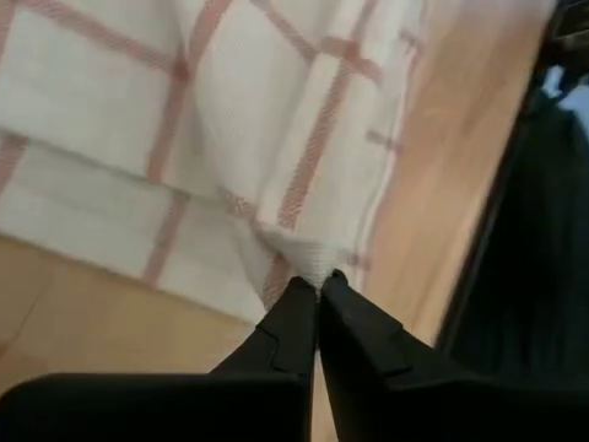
Does the gap between the lens and the spot at pixel (446, 242) exceed 7.1 inches? Return JSON. -> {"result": true}
ok so the spot at pixel (71, 325) and the spot at pixel (363, 25), which one is further away from the camera in this shot
Return JSON. -> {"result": "spot at pixel (363, 25)"}
Identify whichever of the spot at pixel (406, 73) and the spot at pixel (166, 63) lies farther from the camera. Return JSON. -> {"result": "spot at pixel (406, 73)"}
how far is it the spot at pixel (166, 63) to the spot at pixel (446, 242)
Report lengths in inches. Return JSON. -> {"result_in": 7.8}
